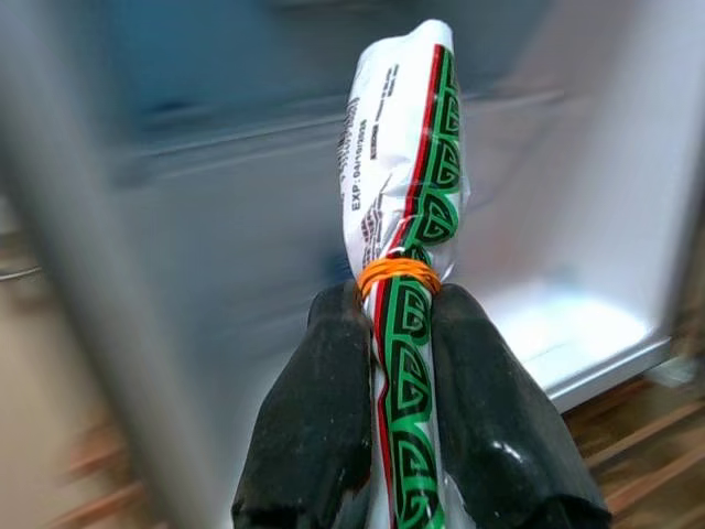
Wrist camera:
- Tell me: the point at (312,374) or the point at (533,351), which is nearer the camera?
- The point at (312,374).
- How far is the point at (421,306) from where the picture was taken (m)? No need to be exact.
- 0.08 m.
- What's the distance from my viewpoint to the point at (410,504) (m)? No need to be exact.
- 0.06 m.
